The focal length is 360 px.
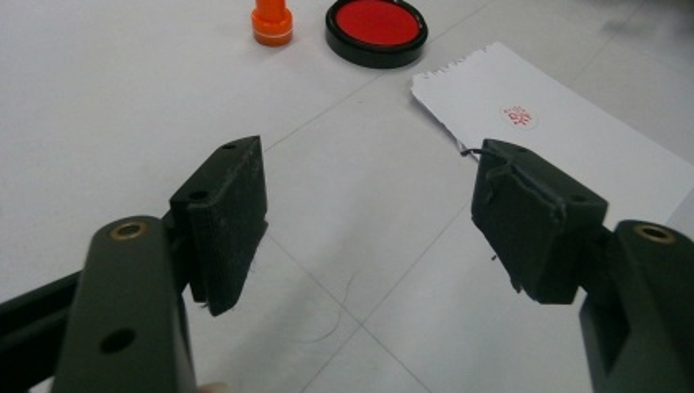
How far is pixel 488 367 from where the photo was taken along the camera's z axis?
0.439ft

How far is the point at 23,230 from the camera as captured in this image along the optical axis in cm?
14.3

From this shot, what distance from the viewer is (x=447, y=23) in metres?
0.263

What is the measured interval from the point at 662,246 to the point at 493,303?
8.7 cm

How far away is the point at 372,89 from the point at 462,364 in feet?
0.504

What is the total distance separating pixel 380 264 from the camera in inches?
5.98

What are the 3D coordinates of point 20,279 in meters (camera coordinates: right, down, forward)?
(-0.122, 0.031, 0.132)

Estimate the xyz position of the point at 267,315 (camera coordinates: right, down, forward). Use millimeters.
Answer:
(-30, 45, 135)

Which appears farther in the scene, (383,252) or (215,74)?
(215,74)

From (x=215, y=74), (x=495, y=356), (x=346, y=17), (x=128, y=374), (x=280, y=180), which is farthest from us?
(x=346, y=17)

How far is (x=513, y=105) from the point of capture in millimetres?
220

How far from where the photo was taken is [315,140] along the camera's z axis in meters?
0.186

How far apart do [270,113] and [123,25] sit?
12.1 cm

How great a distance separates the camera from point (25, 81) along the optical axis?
18.7cm

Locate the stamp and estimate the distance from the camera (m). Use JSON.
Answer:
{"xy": [272, 20], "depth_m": 0.217}

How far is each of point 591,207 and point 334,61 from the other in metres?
0.183

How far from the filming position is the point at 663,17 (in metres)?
0.306

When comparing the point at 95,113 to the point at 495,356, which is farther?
the point at 95,113
